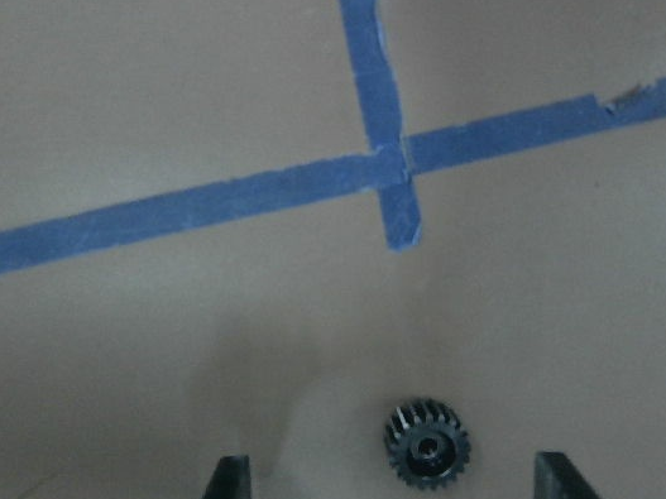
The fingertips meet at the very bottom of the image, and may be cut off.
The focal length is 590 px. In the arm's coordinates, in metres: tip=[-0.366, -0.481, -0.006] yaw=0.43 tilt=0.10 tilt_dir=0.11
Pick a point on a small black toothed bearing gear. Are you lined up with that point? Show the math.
Small black toothed bearing gear: at (426, 441)
Going straight down, the gripper lands at: (388, 472)
Offset right in the image ≈ 0.010 m
Offset up in the image ≈ 0.011 m
Image right, in the arm's axes = (cos(yaw), sin(yaw)) = (cos(0.43), sin(0.43)) = (0.909, 0.417)
Image up, in the arm's axes = (-sin(yaw), cos(yaw)) = (-0.417, 0.909)
Move = offset right × image right + offset up × image up = 0.010 × (0.909, 0.417) + 0.011 × (-0.417, 0.909) = (0.005, 0.014) m
Target = tip + move = (-0.366, -0.481) + (0.005, 0.014) = (-0.361, -0.467) m
Length of the move = √(0.005² + 0.014²) = 0.015 m
Lined up (within 0.02 m)? 0.015 < 0.02, so yes
